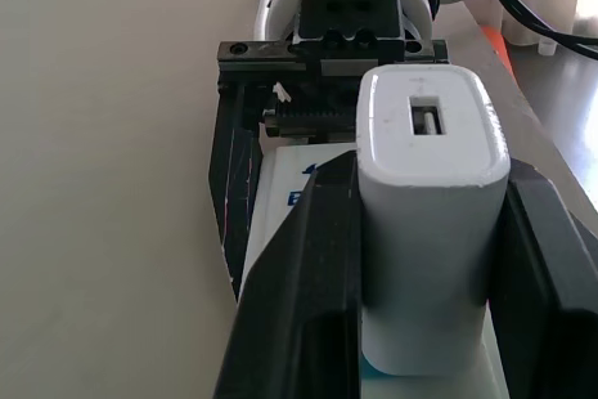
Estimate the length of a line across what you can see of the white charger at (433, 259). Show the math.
Physical size: about 5.7 cm
Edges: (433, 64), (433, 375)
Size in pixels = 375 - 64 = 311 px
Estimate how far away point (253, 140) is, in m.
0.154
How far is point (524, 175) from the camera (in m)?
0.084
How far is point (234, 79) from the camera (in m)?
0.159
